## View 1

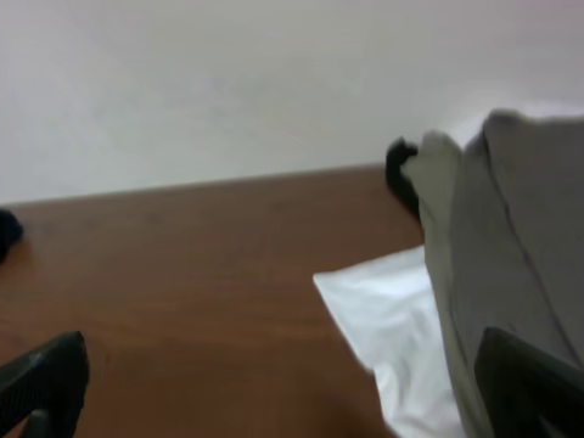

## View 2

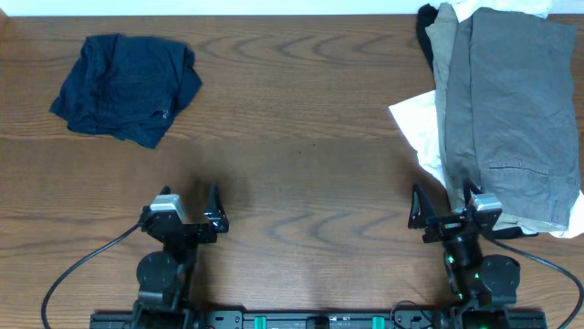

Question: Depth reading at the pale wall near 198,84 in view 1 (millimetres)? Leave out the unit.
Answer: 576

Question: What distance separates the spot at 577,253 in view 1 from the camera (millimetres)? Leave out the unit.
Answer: 330

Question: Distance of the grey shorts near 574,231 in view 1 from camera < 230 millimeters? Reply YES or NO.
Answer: NO

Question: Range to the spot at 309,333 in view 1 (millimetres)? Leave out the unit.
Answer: 337

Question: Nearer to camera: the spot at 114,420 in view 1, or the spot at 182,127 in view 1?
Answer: spot at 114,420 in view 1

